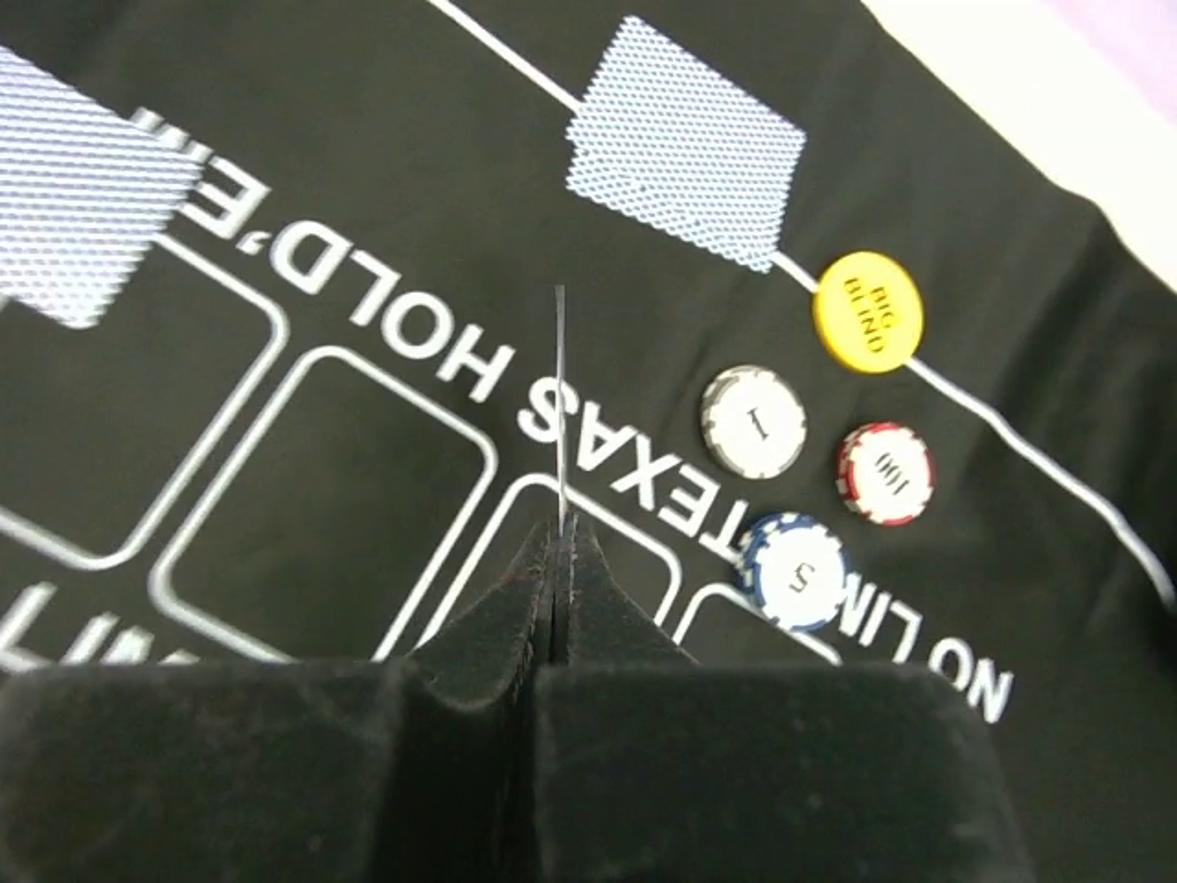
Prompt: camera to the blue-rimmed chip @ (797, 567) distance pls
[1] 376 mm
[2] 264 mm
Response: [2] 264 mm

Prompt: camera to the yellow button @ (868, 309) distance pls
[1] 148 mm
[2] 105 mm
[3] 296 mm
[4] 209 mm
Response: [3] 296 mm

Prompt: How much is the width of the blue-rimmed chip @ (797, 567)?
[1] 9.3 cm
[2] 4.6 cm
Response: [2] 4.6 cm

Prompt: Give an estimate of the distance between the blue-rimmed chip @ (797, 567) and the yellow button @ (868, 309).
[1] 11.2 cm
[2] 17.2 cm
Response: [1] 11.2 cm

